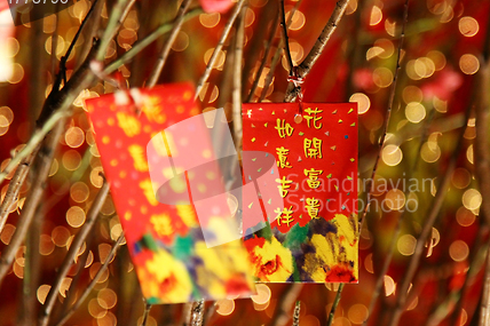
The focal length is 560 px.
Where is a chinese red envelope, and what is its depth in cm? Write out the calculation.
Location: (156, 217)
Edge pixels: (126, 92), (202, 297)
Span in pixels = sqrt((202 - 126)^2 + (297 - 92)^2) = 219 px
Actual span ≈ 11.0 cm
Depth = focal length * actual span / span in pixels = 560 * 11.0 / 219 = 28.1 cm
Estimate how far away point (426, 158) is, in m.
0.363
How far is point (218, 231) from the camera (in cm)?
28.6
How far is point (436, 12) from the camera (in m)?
0.353
